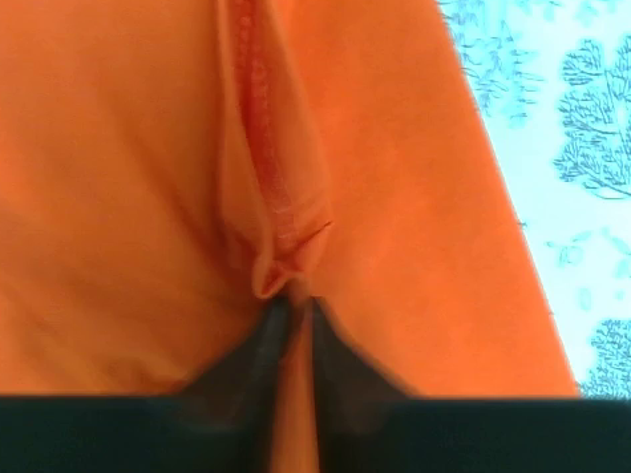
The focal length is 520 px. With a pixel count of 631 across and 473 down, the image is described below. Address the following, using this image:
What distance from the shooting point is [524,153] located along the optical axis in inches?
6.71

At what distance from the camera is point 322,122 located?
0.152m

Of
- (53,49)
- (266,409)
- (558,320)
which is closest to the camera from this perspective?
(266,409)

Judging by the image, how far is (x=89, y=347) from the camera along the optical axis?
143mm

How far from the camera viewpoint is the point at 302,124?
0.485ft

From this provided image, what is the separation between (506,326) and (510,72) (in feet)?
0.265

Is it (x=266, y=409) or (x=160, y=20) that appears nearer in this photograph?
(x=266, y=409)

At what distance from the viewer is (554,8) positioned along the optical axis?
16.6 centimetres

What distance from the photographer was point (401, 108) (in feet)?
0.509

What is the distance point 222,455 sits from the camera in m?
0.045

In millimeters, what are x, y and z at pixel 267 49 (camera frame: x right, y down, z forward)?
(-13, -51, 144)

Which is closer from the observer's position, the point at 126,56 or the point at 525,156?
the point at 126,56

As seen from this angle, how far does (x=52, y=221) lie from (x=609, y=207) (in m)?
0.176

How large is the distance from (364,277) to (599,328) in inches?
3.59

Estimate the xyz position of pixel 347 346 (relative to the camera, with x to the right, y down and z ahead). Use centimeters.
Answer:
(0.6, 2.2, 10.5)

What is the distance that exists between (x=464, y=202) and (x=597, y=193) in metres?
0.052

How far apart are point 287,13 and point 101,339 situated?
0.344 feet

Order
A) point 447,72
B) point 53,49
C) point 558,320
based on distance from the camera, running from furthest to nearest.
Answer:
point 558,320 > point 447,72 > point 53,49

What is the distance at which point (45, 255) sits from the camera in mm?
138

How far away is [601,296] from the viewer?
0.601 feet

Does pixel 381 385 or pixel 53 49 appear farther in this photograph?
pixel 53 49

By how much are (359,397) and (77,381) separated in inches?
3.96

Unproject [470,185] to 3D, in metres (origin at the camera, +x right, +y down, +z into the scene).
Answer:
(0.048, -0.016, 0.162)
